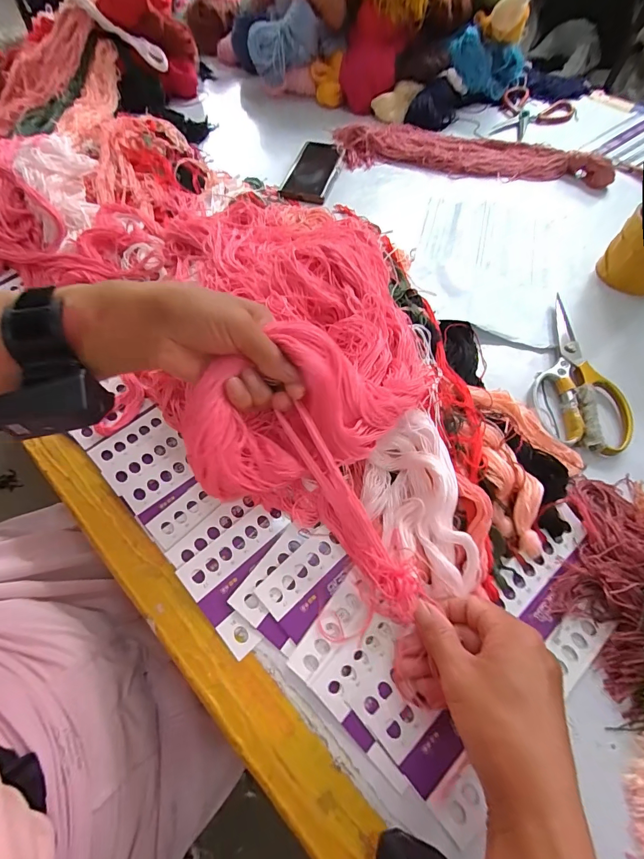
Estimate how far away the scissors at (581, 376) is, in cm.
43.0
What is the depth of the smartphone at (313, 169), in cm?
62.1
